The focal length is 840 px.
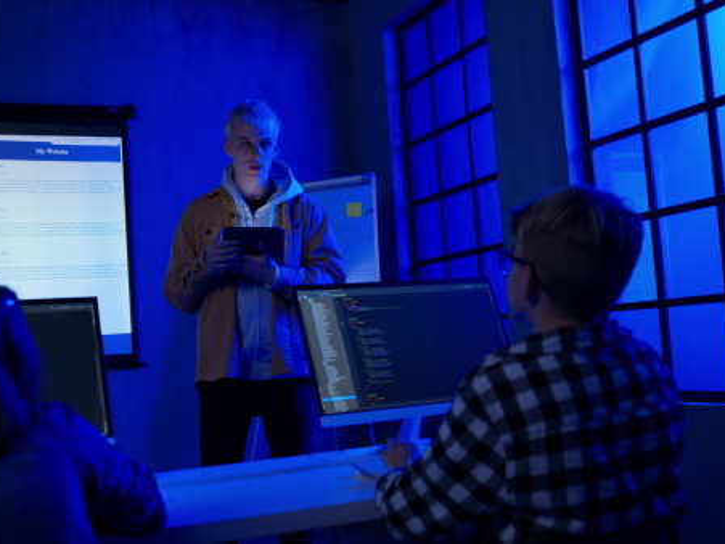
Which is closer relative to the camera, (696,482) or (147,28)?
(696,482)

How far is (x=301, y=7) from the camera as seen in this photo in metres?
5.06

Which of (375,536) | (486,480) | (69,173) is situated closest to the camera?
(486,480)

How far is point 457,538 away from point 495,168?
2.70 meters

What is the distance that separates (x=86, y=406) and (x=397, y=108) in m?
3.45

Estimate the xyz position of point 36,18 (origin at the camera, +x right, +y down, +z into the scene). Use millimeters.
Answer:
(-1748, -1357, 4391)

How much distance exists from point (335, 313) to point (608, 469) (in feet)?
2.87

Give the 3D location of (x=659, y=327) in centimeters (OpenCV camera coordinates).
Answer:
(113, 21, 326)

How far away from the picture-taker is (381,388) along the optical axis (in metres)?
1.90

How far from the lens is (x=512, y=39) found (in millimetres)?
3783

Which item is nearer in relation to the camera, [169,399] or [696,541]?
[696,541]

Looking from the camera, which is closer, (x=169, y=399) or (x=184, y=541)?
(x=184, y=541)

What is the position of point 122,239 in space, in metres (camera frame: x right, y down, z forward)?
(-1.29, -0.18, 4.45)

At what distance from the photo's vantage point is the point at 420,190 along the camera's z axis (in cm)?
472

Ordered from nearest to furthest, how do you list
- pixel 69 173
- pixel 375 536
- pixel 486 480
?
pixel 486 480
pixel 375 536
pixel 69 173

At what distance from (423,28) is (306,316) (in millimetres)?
3175

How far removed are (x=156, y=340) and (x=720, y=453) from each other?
112 inches

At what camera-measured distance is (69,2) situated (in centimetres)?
447

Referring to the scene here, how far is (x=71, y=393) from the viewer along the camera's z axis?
1.68 metres

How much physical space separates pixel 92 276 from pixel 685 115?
9.67 feet

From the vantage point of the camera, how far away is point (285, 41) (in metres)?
4.99

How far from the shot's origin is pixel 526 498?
1.13 metres

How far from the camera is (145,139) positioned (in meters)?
4.58
